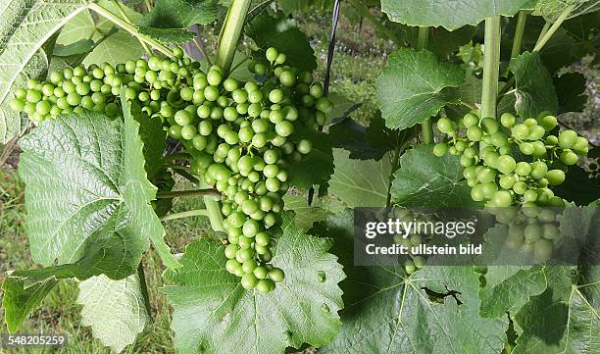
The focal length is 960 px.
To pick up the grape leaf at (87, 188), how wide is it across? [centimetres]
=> about 10.2 centimeters
